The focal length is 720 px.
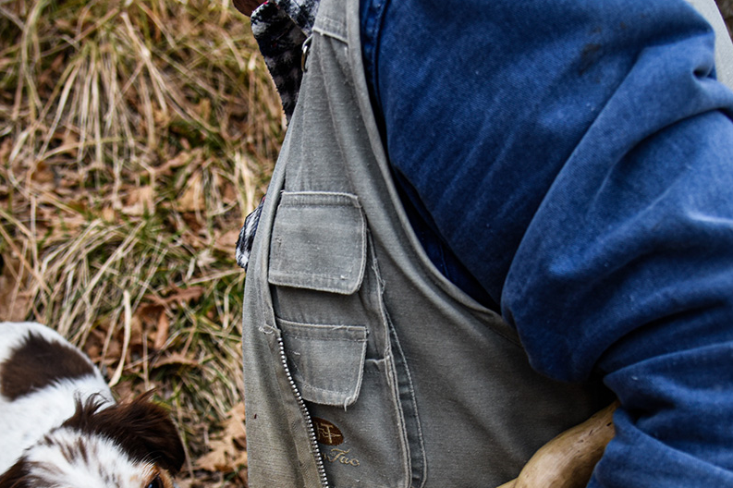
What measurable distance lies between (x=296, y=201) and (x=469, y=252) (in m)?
0.36

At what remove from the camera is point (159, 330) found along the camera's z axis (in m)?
3.08

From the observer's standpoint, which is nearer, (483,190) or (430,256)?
(483,190)

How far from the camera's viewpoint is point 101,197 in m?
3.46

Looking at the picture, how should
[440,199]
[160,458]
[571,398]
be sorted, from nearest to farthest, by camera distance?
[440,199] → [571,398] → [160,458]

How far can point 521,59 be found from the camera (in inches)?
37.4

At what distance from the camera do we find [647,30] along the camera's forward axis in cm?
92

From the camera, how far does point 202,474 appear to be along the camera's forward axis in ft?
9.19

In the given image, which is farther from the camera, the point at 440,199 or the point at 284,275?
the point at 284,275

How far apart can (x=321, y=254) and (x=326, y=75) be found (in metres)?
0.31

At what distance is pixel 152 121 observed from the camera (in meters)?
3.60

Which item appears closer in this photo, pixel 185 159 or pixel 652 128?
pixel 652 128

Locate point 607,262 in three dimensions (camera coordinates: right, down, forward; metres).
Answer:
(0.30, 0.02, 0.90)

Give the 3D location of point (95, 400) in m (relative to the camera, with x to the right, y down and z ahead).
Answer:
(-0.90, 0.52, 2.38)

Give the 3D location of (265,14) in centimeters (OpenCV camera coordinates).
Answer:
(-20, -45, 143)

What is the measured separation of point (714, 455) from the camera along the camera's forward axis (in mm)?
868

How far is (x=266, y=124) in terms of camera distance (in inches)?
149

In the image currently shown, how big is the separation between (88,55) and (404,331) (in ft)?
10.0

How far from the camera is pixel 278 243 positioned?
132 cm

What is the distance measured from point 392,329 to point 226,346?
6.20 ft

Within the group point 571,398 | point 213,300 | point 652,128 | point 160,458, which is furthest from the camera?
point 213,300

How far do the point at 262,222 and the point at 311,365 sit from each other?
11.4 inches

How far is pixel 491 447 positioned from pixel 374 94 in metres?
0.67
